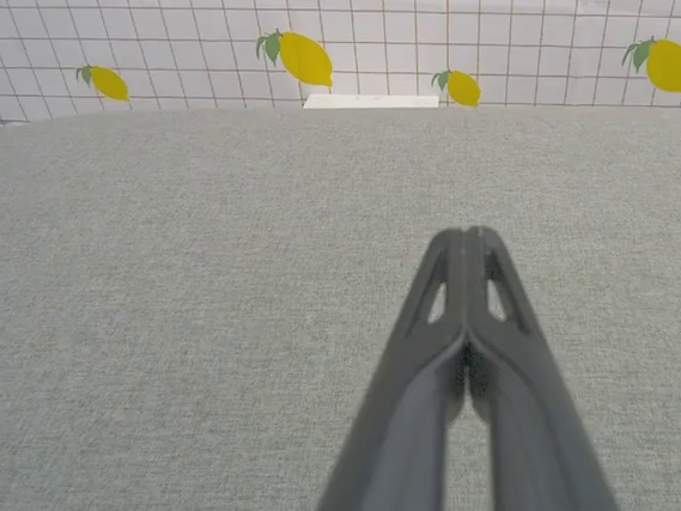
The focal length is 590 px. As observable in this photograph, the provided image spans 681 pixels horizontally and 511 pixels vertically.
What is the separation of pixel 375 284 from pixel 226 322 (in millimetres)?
69

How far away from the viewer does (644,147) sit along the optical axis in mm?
361

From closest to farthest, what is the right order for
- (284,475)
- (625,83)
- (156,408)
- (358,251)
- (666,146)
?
1. (284,475)
2. (156,408)
3. (358,251)
4. (666,146)
5. (625,83)

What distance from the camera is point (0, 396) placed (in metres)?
0.27

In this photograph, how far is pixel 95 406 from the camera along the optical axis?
256 millimetres

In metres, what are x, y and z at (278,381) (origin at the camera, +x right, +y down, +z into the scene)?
(-0.024, 0.051, 0.251)

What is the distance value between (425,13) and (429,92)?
5.15 inches

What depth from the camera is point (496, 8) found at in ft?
2.73

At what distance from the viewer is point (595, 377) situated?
0.23 m

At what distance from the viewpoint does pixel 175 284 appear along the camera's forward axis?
0.30 meters

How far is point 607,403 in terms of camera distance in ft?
0.71

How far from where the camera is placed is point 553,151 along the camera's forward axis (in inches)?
14.37

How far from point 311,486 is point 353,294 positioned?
9.1 centimetres

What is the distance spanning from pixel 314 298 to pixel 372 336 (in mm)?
37

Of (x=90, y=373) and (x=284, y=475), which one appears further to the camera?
(x=90, y=373)

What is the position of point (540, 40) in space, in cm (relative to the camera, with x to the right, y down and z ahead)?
(31.1, -33.9, 85.1)

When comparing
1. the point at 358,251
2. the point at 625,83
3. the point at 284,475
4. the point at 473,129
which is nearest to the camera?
the point at 284,475

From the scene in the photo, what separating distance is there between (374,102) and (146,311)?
2.383 ft

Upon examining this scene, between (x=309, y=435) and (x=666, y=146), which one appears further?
(x=666, y=146)

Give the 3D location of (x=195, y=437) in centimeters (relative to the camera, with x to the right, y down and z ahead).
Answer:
(-5.3, 6.8, 23.8)

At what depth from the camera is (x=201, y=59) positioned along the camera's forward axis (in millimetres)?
979

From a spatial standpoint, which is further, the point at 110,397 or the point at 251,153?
the point at 251,153

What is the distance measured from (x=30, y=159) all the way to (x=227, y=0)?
22.46 inches
